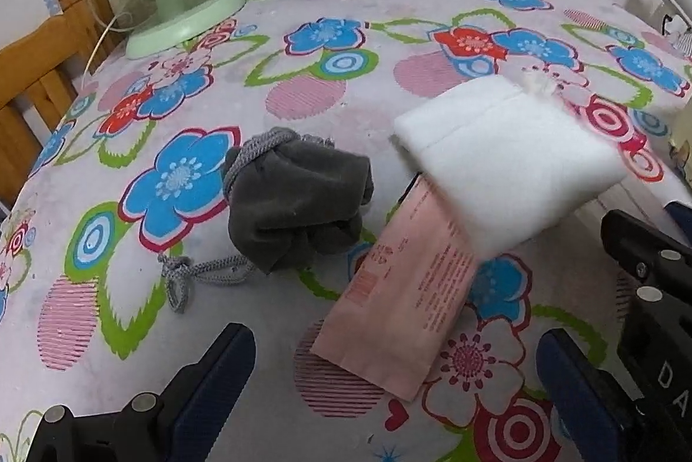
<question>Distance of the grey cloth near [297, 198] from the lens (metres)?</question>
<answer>It's roughly 0.12 metres from the lens.</answer>
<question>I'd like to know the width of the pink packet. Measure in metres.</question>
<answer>Probably around 0.04 metres.</answer>
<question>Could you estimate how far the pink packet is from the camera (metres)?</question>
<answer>I'd say 0.12 metres.</answer>
